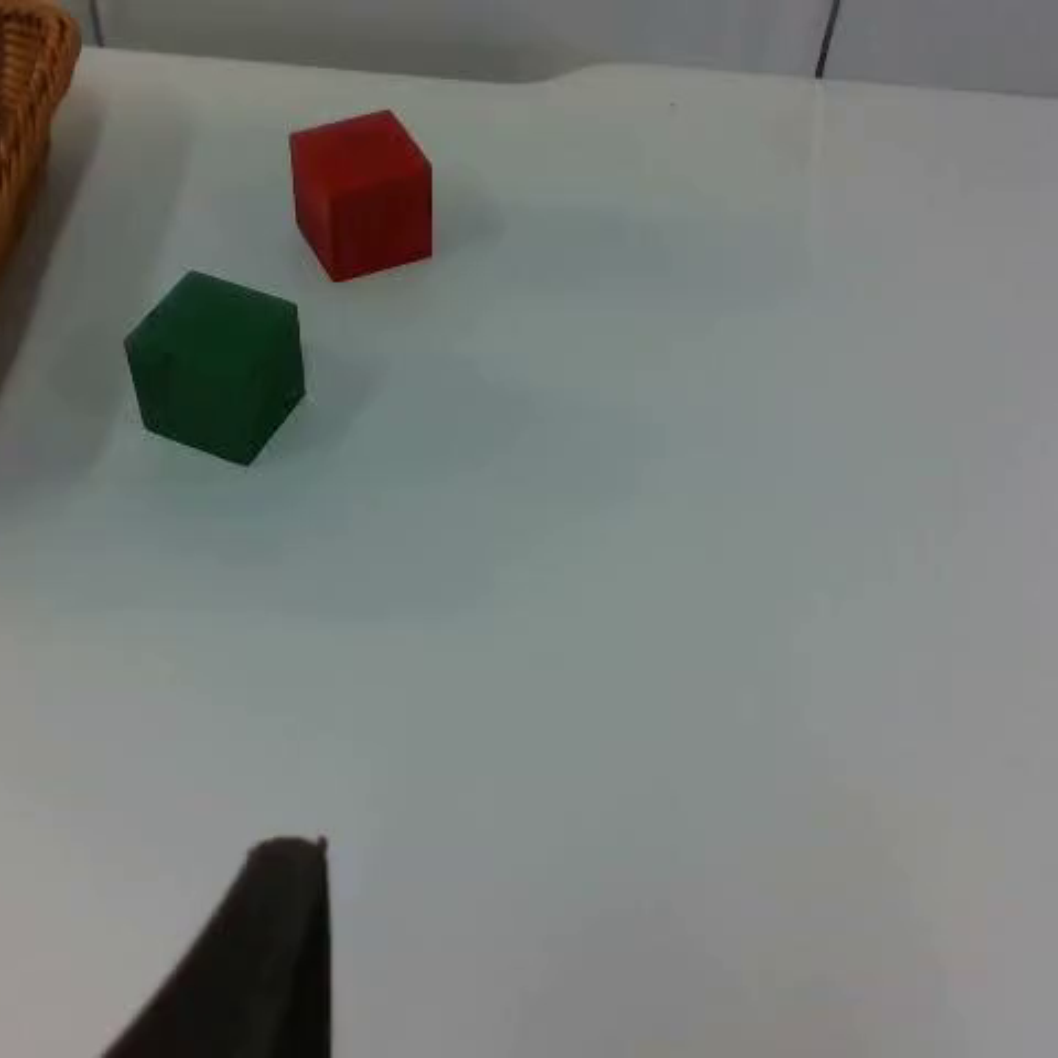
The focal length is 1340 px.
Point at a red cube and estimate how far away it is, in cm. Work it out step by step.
Position in the image: (362, 192)
Edges: (345, 121), (383, 270)
Size in pixels = √((383 - 345)² + (270 - 121)²) = 154 px
Physical size ≈ 6.7 cm
Depth = focal length × physical size / size in pixels = 1340 × 6.7 / 154 = 58.3 cm
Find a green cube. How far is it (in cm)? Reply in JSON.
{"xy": [217, 364], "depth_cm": 50.8}
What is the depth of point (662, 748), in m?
0.449
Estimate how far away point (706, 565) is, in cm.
49.9
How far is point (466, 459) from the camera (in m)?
0.537
